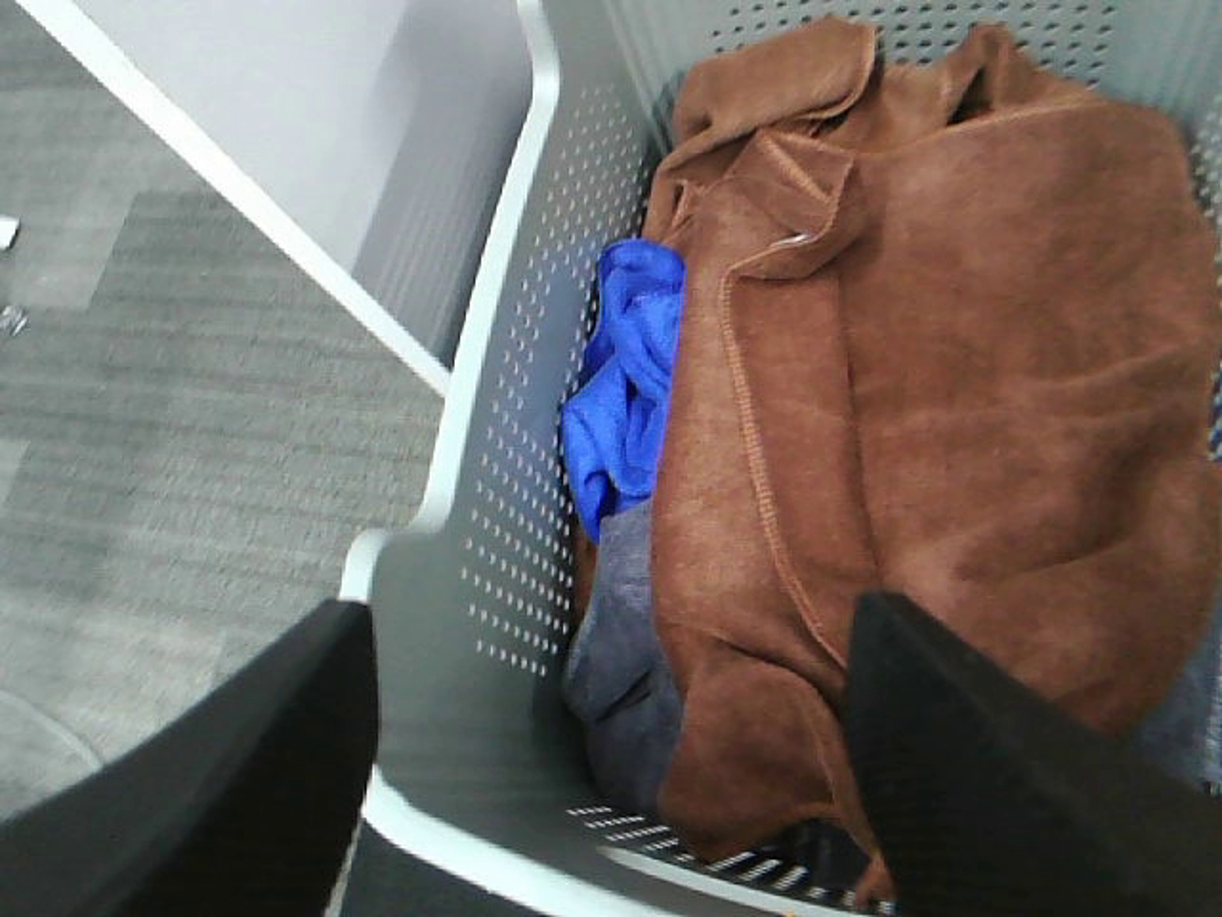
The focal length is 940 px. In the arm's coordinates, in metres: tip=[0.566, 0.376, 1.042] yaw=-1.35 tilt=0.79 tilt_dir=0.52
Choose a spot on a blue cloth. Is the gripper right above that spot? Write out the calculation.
Blue cloth: at (613, 425)
Going straight down, the gripper lands at: (770, 748)
Error right in the image: about -0.062 m
Error up in the image: about 0.131 m
Image right, in the arm's axes = (cos(yaw), sin(yaw)) = (cos(-1.35), sin(-1.35)) = (0.219, -0.976)
Image up, in the arm's axes = (-sin(yaw), cos(yaw)) = (0.976, 0.219)
Move = error right * image right + error up * image up = -0.062 * (0.219, -0.976) + 0.131 * (0.976, 0.219) = (0.114, 0.089) m
Goal = tip + move = (0.566, 0.376) + (0.114, 0.089) = (0.680, 0.465) m
Length of the move = sqrt(0.114^2 + 0.089^2) = 0.145 m
Lined up (within 0.02 m)? 0.145 >= 0.02, so no
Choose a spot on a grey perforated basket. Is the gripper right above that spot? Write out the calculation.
Grey perforated basket: at (482, 791)
Going straight down, the gripper lands at: (770, 748)
Error right in the image: about -0.088 m
Error up in the image: about -0.013 m
Image right, in the arm's axes = (cos(yaw), sin(yaw)) = (cos(-1.35), sin(-1.35)) = (0.219, -0.976)
Image up, in the arm's axes = (-sin(yaw), cos(yaw)) = (0.976, 0.219)
Move = error right * image right + error up * image up = -0.088 * (0.219, -0.976) + (-0.013) * (0.976, 0.219) = (-0.032, 0.083) m
Goal = tip + move = (0.566, 0.376) + (-0.032, 0.083) = (0.534, 0.459) m
Length of the move = sqrt((-0.032)^2 + 0.083^2) = 0.089 m
Lined up (within 0.02 m)? 0.089 >= 0.02, so no
